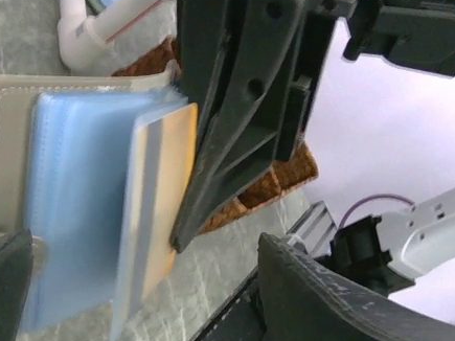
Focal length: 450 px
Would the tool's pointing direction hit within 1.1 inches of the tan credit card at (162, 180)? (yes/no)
Yes.
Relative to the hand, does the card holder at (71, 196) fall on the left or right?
My answer: left.
